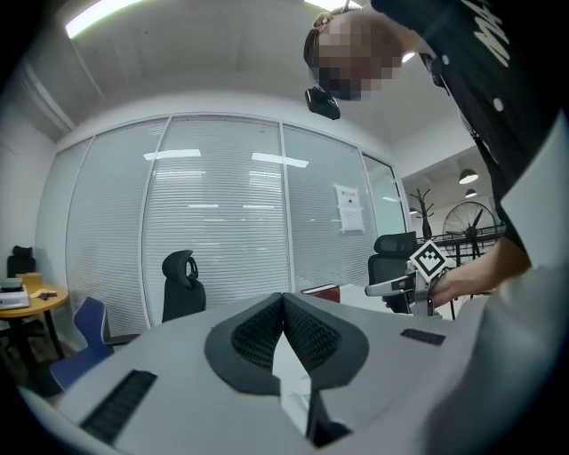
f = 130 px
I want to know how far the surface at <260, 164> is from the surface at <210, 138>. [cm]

Approx. 49.4 centimetres.

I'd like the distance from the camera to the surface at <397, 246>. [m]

Approx. 0.771 metres.

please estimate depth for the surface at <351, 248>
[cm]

Approx. 118.6 centimetres.

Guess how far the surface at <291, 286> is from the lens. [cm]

Approx. 94.2 centimetres.

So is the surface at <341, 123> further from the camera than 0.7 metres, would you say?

Yes.

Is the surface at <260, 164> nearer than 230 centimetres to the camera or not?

Yes.

